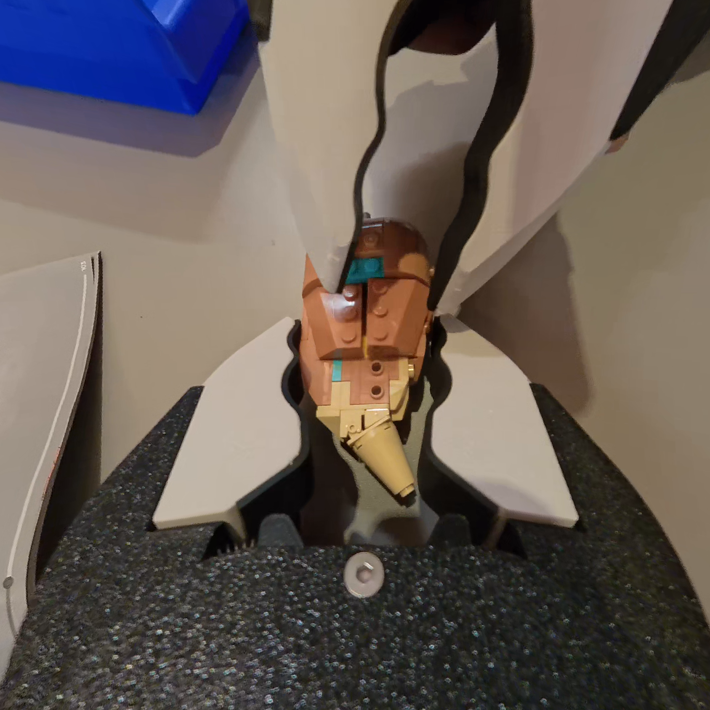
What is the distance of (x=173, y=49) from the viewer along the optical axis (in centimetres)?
15.9

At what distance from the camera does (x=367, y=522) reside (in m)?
0.138

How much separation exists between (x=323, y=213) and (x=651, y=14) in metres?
0.071

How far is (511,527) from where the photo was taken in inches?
2.38

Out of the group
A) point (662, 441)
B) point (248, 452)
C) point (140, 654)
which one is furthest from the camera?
point (662, 441)

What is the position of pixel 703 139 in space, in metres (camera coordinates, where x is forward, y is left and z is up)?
(0.168, -0.185, 0.115)

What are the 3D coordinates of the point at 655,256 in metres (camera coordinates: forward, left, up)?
(0.154, -0.144, 0.048)

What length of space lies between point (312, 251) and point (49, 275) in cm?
17.5

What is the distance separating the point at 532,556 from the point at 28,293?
241 mm

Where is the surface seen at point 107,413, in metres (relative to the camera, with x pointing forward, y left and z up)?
(0.161, 0.113, -0.026)

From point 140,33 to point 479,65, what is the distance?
0.596 feet

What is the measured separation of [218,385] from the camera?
0.306 feet

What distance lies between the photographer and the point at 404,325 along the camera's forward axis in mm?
109

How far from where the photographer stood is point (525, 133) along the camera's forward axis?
0.068 m

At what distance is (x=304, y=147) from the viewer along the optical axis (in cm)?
7.2

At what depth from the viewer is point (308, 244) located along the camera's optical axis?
8.9 centimetres

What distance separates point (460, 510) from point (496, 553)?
16 mm

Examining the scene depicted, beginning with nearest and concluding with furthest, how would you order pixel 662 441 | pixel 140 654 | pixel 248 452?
pixel 140 654
pixel 248 452
pixel 662 441

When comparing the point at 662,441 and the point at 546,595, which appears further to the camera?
the point at 662,441

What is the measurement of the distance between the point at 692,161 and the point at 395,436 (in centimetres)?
21.3

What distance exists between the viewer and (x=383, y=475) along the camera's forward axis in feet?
0.346
